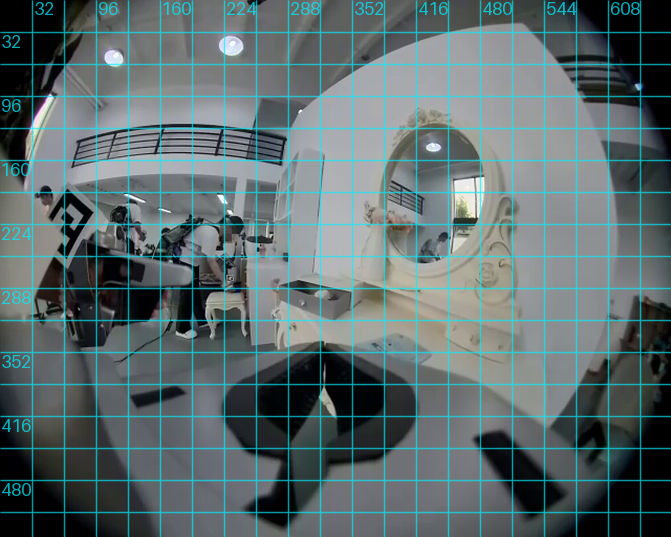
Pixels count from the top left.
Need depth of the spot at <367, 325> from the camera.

43 cm

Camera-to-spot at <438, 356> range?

29 cm

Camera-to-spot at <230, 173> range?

290 cm

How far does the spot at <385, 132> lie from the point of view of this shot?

69 cm

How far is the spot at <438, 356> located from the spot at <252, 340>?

148 cm

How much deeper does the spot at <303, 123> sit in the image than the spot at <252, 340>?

85 cm

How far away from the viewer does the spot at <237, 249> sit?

286 cm

